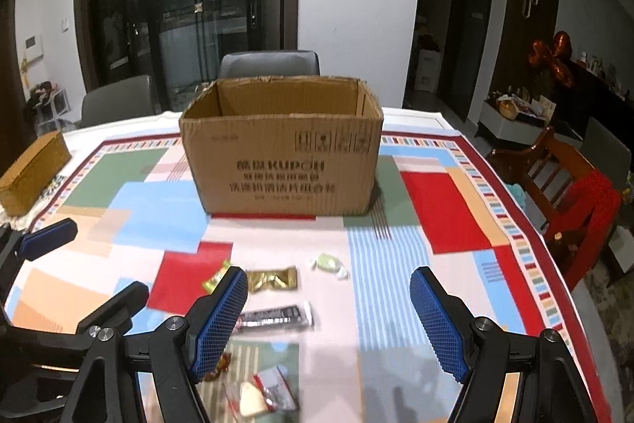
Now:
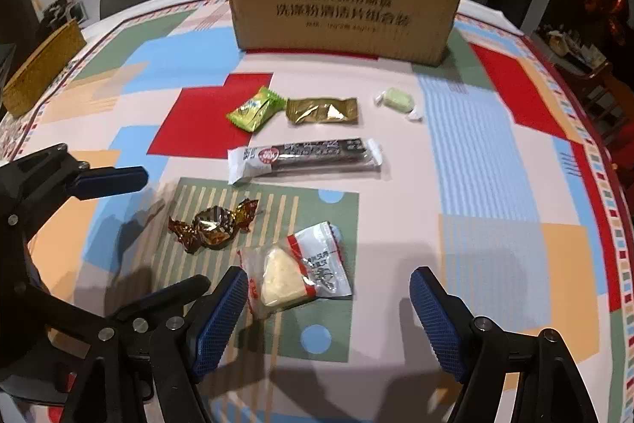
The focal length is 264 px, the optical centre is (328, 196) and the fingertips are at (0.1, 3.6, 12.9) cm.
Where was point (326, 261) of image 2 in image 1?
[278, 390]
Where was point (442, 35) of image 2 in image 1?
[366, 191]
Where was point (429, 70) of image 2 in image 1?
[358, 220]
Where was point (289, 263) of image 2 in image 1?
[255, 392]
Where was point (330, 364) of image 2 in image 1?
out of view
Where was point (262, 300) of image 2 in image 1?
[241, 412]
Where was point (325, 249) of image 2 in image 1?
[277, 383]
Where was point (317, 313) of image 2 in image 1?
[276, 420]
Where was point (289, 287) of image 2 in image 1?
[257, 405]
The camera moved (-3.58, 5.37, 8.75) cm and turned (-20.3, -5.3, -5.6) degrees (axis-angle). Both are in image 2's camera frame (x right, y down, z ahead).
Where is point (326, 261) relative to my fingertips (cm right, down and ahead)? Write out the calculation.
Same point in image 1: (278, 390)
Lens distortion: too large to triangulate
Estimated depth: about 14.2 cm
Right of the camera = (x - centre x) * depth / focal length = (326 - 328) * 14.2 / 264 = -0.1 cm
Down from the camera = (y - centre y) * depth / focal length = (261 - 196) * 14.2 / 264 = 3.5 cm
From the fingertips = (right, down, depth) - fingertips = (-0.1, 3.5, 14.2) - (0.1, 3.6, 12.9) = (-0.2, -0.1, 1.3) cm
Between the fingers? maybe
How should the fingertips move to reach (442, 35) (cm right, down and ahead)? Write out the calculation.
Same point in image 1: (366, 191)
Lens distortion: too large to triangulate
Estimated depth: about 21.8 cm
Right of the camera: about 11.8 cm
Down from the camera: about -16.6 cm
From the fingertips = (right, down, depth) - fingertips = (11.8, -16.6, 21.8) - (0.1, 3.6, 12.9) = (11.7, -20.2, 8.9) cm
Between the fingers? no
